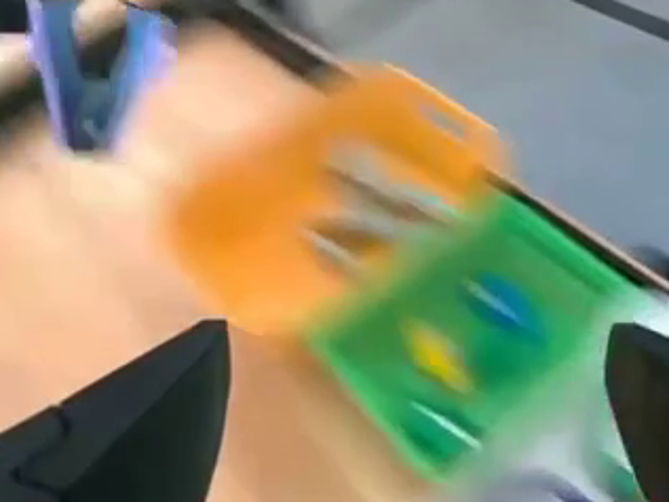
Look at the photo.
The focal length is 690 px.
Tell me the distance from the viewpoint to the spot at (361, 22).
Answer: About 210.4 centimeters.
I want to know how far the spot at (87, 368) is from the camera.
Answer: Roughly 47.8 centimeters from the viewpoint.
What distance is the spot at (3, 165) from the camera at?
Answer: It's 63.6 centimeters away.
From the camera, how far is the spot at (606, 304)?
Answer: The depth is 38.0 centimeters.
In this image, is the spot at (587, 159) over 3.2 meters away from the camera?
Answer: No.
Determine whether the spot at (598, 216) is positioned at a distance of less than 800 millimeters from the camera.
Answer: No.
